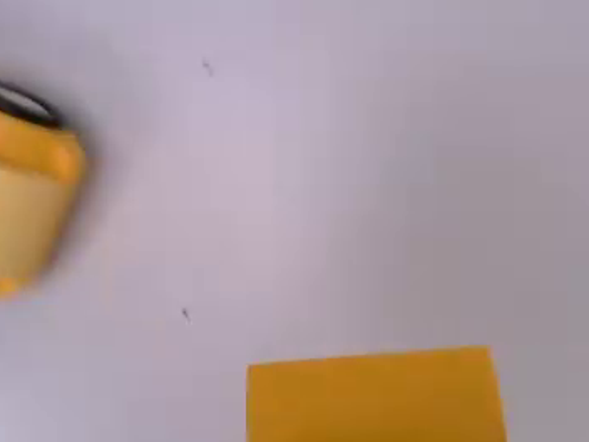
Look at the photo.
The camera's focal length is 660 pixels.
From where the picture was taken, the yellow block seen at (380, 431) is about 78mm away.
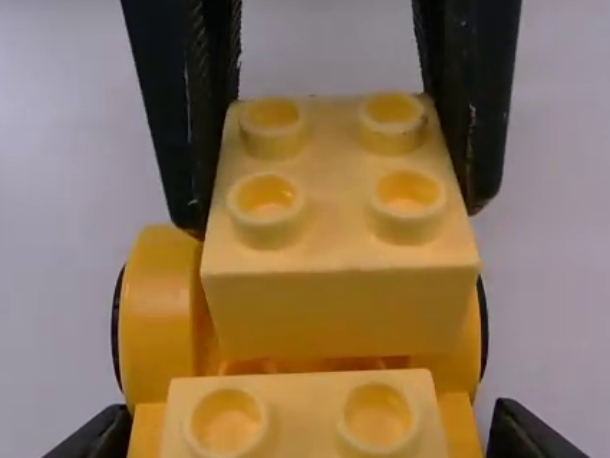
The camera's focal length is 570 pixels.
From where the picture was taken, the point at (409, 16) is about 210mm away.
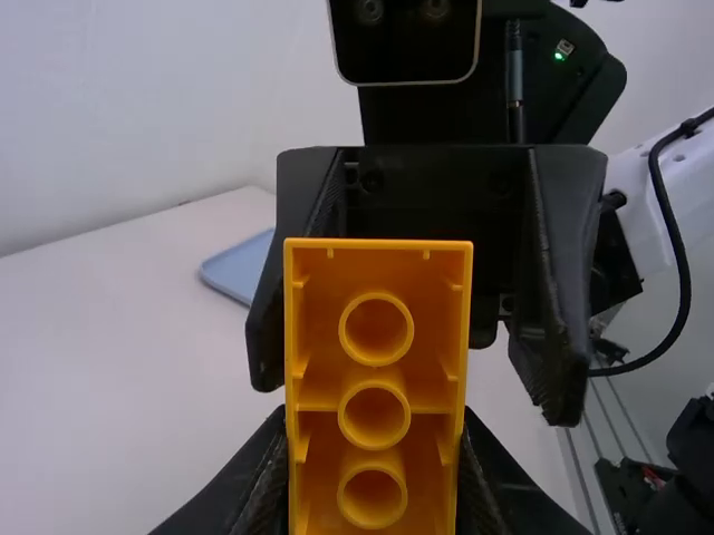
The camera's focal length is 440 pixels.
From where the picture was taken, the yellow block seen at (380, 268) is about 79mm away.
